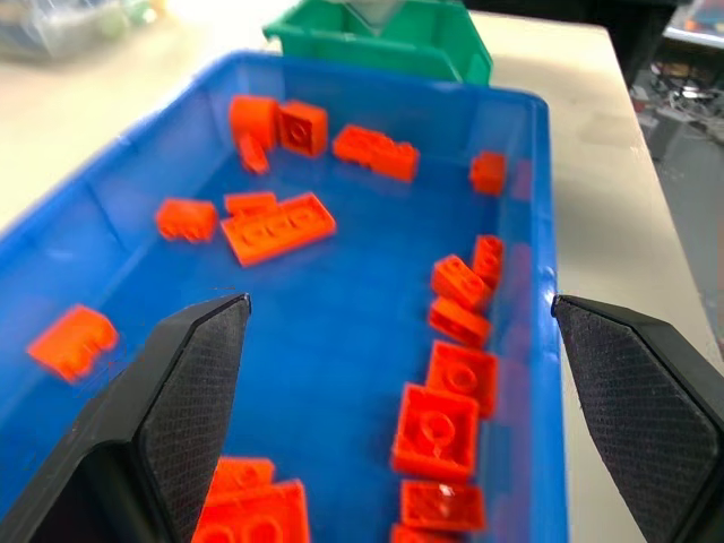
What's nearer the camera in this picture, point (410, 373) or point (429, 438)?
point (429, 438)

Let me know the depth of point (395, 457).
16.4 centimetres

Estimate the camera's range to point (70, 227).
20.4 centimetres

I'd like the distance from the camera to point (187, 275).
24.1 centimetres

Tell me the distance from the viewpoint to point (492, 173).
30.1 centimetres

